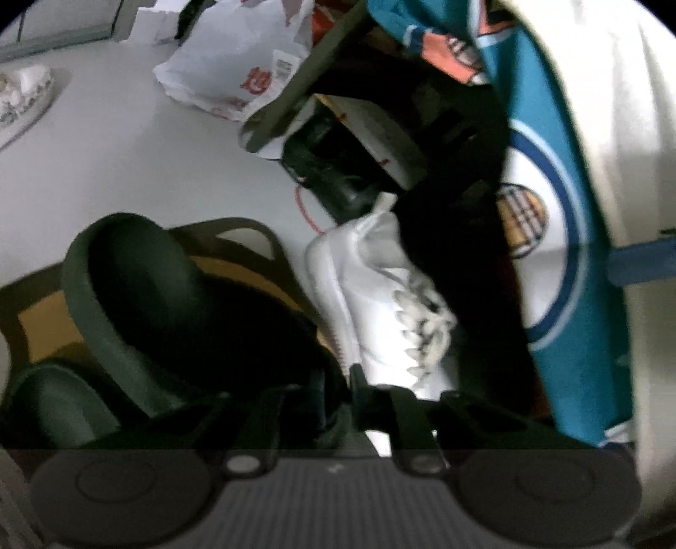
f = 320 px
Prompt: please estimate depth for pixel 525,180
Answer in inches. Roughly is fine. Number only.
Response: 6

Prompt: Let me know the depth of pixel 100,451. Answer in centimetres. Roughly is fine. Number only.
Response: 5

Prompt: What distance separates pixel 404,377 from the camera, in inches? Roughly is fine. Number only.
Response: 11

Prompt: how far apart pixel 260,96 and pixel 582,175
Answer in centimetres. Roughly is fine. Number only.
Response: 40

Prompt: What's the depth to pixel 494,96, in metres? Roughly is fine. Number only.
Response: 0.16

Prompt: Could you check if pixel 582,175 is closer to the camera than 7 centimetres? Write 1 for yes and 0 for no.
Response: 0

